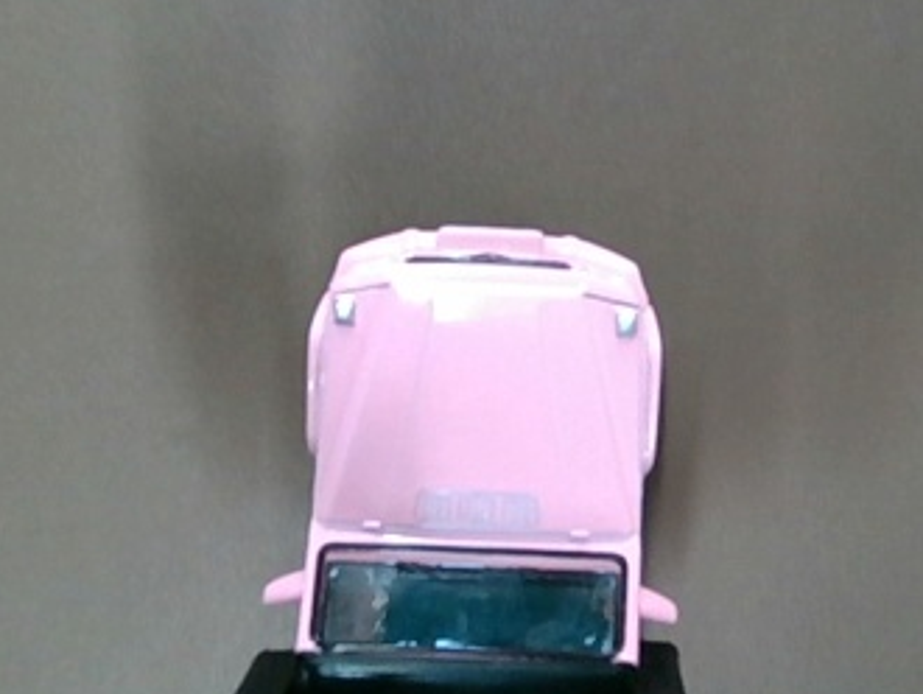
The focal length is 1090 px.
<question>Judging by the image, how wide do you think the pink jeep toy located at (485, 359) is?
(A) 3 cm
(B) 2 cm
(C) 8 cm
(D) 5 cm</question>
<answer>D</answer>
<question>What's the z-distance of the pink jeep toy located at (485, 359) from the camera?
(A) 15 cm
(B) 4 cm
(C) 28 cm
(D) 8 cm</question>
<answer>A</answer>
